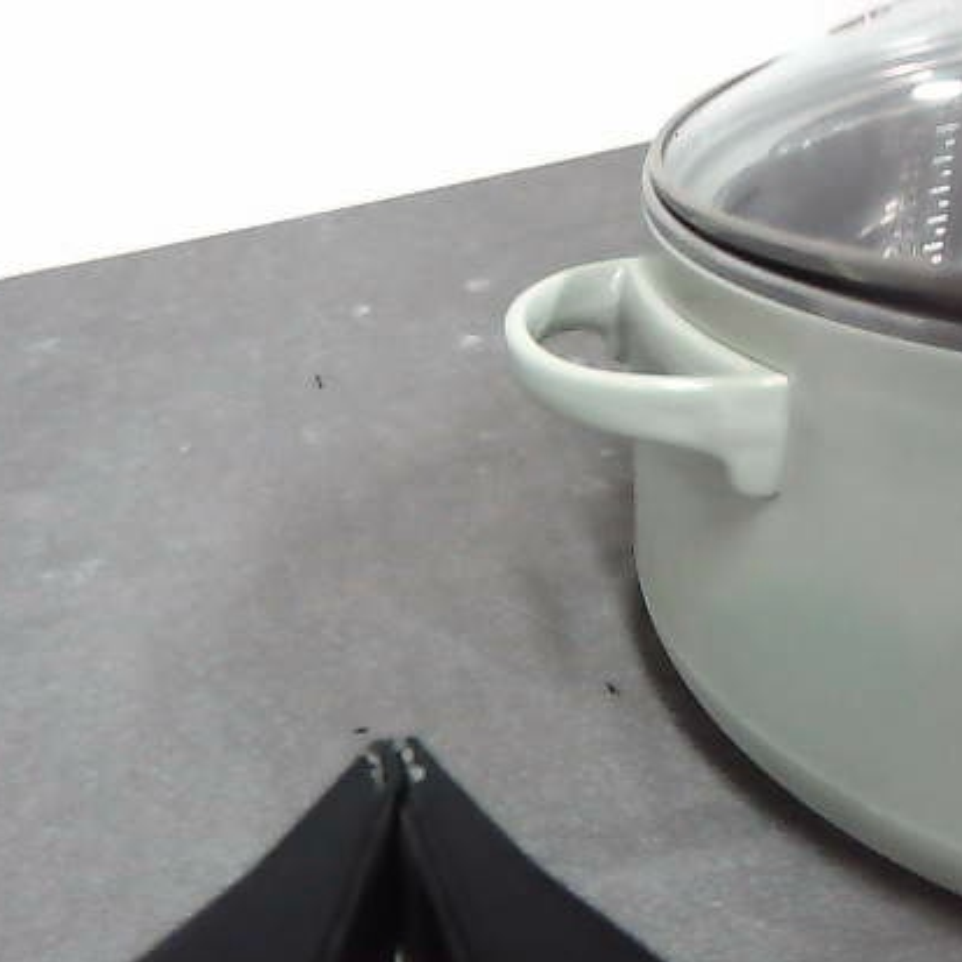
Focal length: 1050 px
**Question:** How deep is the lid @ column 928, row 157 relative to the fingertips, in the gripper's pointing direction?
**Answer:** approximately 20.5 centimetres

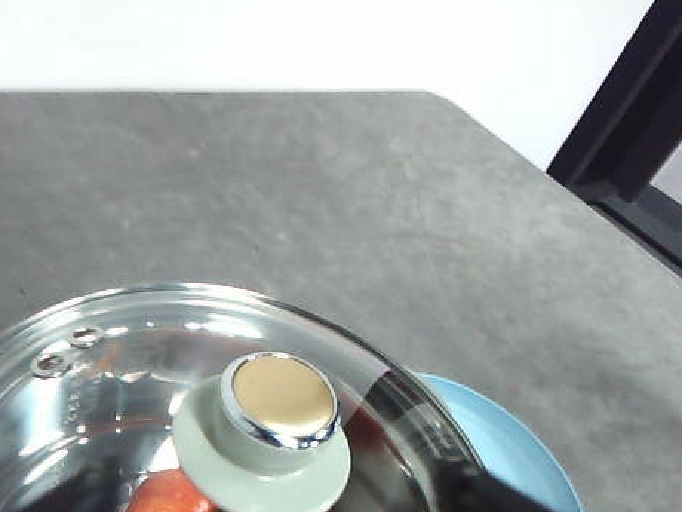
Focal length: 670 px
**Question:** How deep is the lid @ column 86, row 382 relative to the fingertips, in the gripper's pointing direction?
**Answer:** approximately 18.5 centimetres

